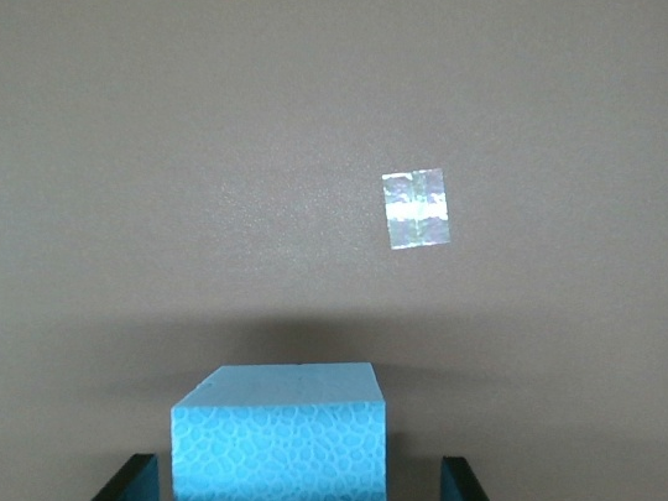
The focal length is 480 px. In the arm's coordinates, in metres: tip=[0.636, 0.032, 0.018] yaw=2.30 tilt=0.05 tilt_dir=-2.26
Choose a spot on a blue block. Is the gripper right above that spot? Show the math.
Blue block: pixel (280, 445)
Where the gripper would land: (301, 466)
Offset right in the picture ≈ -0.003 m
Offset up in the picture ≈ 0.020 m
Picture right, in the arm's axes = (cos(yaw), sin(yaw)) = (cos(2.30), sin(2.30)) = (-0.666, 0.746)
Picture up, in the arm's axes = (-sin(yaw), cos(yaw)) = (-0.746, -0.666)
Move = offset right · picture right + offset up · picture up = -0.003 · (-0.666, 0.746) + 0.020 · (-0.746, -0.666) = (-0.013, -0.016) m
Target = tip + move = (0.636, 0.032) + (-0.013, -0.016) = (0.623, 0.016) m
Distance to move = √((-0.013)² + (-0.016)²) = 0.021 m
Lined up (within 0.02 m)? 0.021 ≥ 0.02, so no
